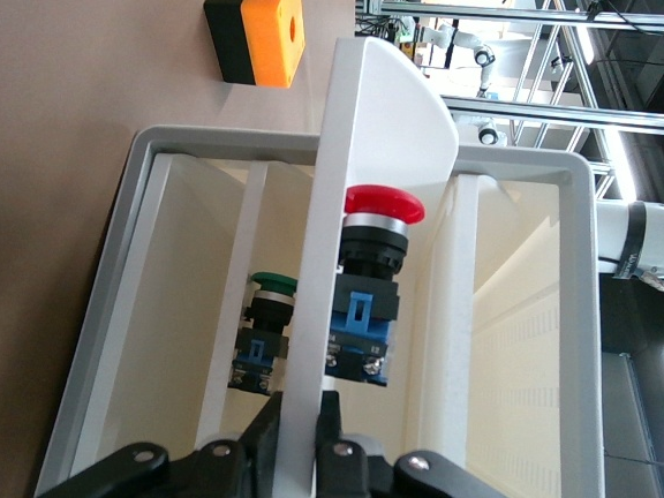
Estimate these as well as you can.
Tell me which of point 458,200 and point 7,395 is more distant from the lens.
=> point 458,200
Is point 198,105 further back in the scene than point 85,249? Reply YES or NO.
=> YES
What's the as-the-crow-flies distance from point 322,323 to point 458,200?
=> 16.5 cm
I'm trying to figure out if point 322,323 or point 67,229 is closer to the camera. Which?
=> point 322,323
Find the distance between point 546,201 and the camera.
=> 29.8 cm
